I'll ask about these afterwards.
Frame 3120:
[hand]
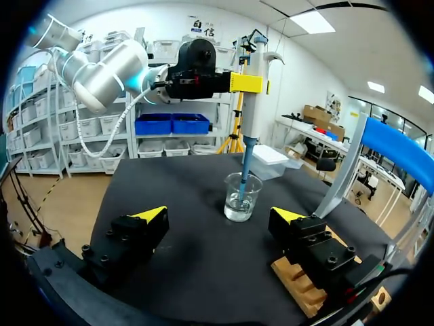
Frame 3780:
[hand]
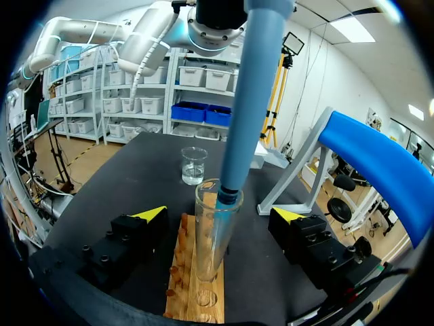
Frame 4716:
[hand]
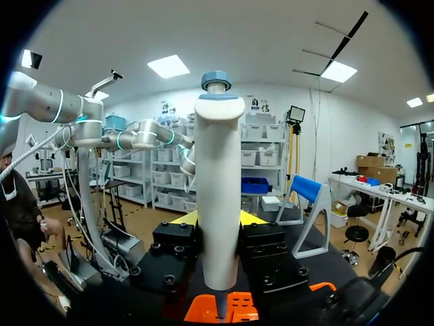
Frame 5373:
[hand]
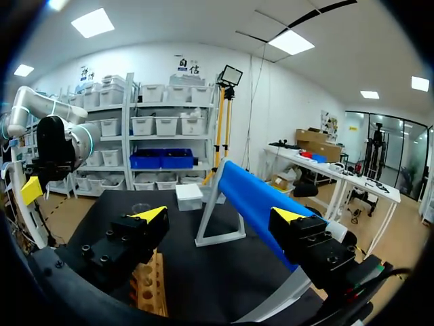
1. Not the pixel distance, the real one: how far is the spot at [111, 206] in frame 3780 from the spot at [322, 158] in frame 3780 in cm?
47.7 centimetres
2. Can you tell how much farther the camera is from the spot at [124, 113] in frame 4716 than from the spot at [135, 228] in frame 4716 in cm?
157.8 centimetres
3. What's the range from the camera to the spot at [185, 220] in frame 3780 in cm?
19.8 centimetres
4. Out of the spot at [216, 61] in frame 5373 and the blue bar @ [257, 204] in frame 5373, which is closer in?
the blue bar @ [257, 204] in frame 5373
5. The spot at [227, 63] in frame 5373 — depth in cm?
219.0 centimetres
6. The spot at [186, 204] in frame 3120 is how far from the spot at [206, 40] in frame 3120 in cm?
32.6 centimetres
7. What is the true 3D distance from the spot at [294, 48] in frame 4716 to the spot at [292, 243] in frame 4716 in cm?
224.5 centimetres
